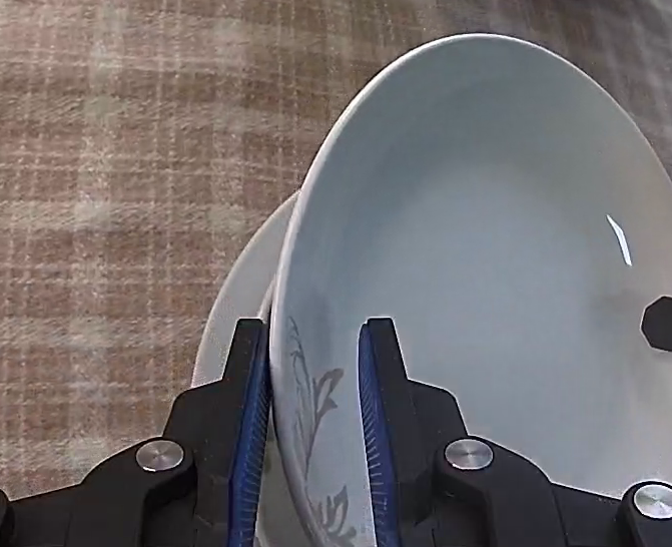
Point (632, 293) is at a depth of 21.5 cm.
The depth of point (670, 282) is 21.2 cm.
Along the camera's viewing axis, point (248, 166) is 22.0 cm out.
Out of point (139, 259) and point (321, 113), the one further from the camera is point (321, 113).
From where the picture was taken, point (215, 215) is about 21.1 cm away.
